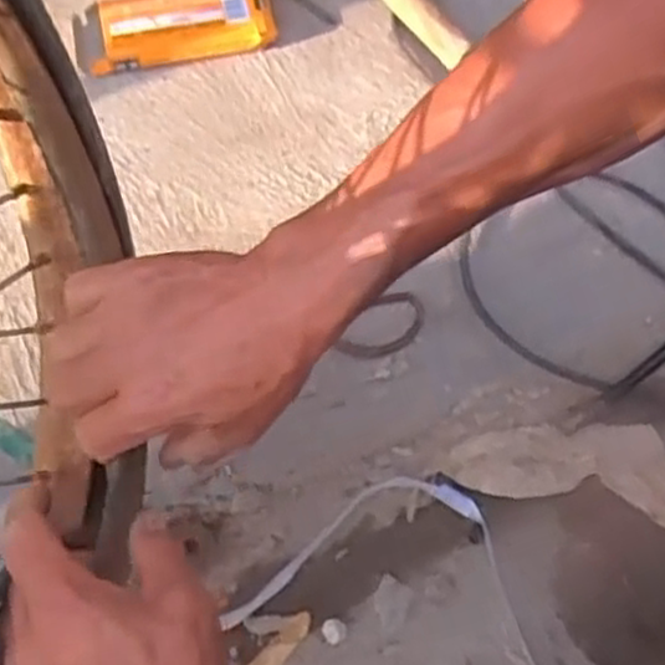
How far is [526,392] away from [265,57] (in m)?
0.37

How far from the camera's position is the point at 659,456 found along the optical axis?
66.3 centimetres

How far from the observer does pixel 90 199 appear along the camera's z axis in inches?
16.91

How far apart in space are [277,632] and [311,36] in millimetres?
502

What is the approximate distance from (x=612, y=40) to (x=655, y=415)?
390 mm

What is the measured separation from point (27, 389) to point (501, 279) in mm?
373

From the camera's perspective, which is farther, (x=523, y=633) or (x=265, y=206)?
(x=265, y=206)

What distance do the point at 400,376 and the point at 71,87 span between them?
35.1 centimetres

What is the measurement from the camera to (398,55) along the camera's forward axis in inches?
31.43

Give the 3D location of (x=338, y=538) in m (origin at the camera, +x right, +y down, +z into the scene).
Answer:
(0.004, 0.139, 0.628)

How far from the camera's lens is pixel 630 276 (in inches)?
29.01

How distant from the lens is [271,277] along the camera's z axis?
41.2 cm

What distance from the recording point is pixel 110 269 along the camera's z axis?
0.43 m

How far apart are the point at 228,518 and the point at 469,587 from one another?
16.9 cm

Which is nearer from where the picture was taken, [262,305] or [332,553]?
[262,305]

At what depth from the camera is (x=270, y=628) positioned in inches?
23.73

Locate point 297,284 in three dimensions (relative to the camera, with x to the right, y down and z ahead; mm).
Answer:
(-16, -22, 406)

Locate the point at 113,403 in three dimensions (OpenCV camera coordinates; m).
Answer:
(-0.102, 0.032, 0.419)

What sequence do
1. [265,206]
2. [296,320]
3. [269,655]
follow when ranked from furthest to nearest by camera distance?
[265,206] > [269,655] > [296,320]

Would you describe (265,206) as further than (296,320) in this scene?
Yes

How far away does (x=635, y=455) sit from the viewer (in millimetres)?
663

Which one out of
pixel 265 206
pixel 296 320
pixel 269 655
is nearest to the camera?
pixel 296 320

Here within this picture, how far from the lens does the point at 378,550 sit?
631 mm
